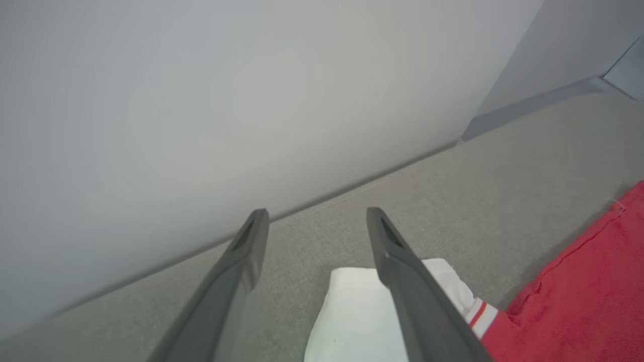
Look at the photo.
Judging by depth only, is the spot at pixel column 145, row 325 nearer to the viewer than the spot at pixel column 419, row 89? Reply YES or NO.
YES
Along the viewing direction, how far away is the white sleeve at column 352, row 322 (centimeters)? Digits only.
21
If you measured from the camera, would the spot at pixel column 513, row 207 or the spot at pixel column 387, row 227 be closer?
spot at pixel column 387, row 227
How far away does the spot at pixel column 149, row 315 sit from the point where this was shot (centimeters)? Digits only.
21
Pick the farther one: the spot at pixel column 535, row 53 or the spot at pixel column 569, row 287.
spot at pixel column 535, row 53
